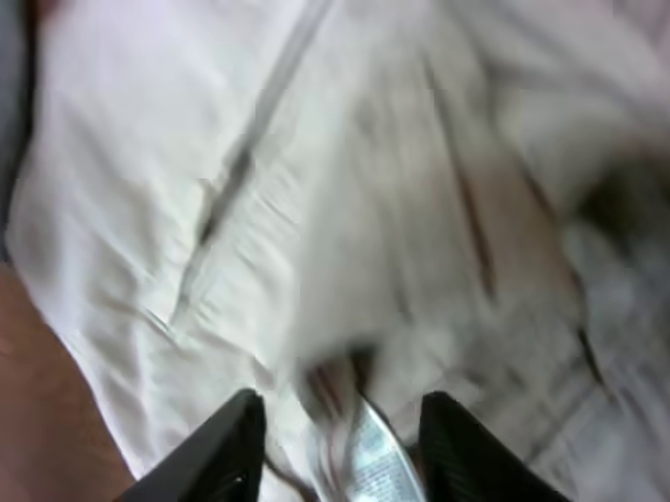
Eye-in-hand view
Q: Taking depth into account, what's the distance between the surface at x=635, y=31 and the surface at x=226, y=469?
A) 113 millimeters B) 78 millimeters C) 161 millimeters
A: C)
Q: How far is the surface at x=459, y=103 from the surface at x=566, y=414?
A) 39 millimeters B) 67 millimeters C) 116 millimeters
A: C)
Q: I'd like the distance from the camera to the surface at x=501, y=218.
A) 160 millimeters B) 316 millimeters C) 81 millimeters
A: A)
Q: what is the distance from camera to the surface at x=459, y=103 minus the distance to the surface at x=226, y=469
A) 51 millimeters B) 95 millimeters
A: B)
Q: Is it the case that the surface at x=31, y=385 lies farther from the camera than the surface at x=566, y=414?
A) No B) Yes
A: B)
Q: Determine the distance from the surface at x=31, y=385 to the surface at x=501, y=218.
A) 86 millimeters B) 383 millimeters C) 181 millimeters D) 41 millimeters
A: B)
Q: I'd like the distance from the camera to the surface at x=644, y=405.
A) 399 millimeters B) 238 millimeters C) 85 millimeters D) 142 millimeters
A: D)
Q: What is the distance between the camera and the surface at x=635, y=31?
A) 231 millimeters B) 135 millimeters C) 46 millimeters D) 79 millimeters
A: B)
